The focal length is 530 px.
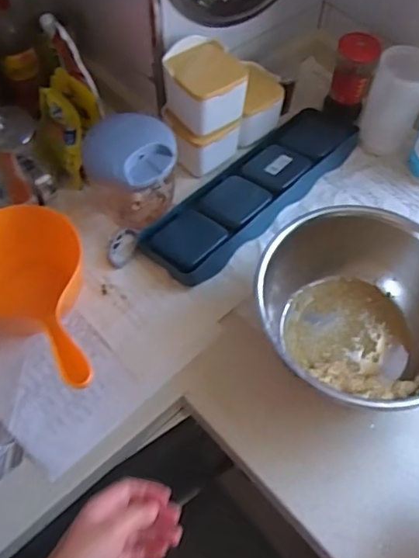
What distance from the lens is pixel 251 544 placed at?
3.914 ft

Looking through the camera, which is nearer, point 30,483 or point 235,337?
point 30,483

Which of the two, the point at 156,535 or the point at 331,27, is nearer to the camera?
the point at 156,535

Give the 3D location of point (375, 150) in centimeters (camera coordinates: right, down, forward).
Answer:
(27.2, -20.9, 84.5)

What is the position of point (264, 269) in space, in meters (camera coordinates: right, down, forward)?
(0.065, -0.011, 0.613)

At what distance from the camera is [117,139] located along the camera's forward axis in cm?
69.5

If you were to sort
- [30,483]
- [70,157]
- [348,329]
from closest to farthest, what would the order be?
1. [30,483]
2. [348,329]
3. [70,157]

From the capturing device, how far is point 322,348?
67.7cm

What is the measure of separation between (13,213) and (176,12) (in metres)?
0.34

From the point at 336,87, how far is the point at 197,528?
3.204ft

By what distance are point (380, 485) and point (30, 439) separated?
404 mm

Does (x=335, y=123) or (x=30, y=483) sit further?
(x=335, y=123)

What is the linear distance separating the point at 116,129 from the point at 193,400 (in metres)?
0.36

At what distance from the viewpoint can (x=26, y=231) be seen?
66.6 cm

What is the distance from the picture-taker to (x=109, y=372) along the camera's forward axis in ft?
2.18

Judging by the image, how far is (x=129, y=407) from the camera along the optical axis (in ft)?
2.12

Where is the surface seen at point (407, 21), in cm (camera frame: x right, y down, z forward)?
(32.5, -42.2, 84.0)

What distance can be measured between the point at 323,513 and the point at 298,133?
1.906 feet

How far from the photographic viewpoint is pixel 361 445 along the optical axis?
0.63 meters

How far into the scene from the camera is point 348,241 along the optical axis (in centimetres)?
65.2

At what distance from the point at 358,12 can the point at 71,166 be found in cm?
55.5

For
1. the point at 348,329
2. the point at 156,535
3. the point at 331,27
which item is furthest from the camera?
the point at 331,27

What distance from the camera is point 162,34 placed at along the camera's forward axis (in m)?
0.71
